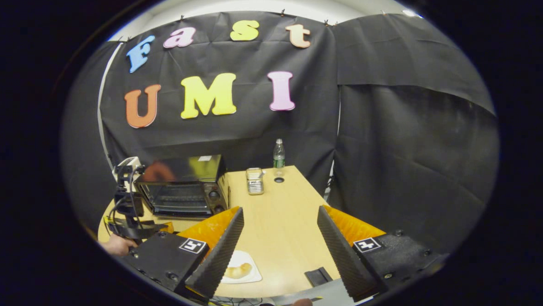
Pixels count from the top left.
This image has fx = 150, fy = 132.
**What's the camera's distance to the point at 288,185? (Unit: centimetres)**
69.0 cm

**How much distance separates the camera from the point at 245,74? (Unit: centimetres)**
82.0 cm

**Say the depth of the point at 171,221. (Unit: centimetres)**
41.9 cm

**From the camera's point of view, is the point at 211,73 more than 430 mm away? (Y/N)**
Y

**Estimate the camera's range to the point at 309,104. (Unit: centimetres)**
98.8 cm

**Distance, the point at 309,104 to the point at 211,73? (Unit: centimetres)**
72.2 cm

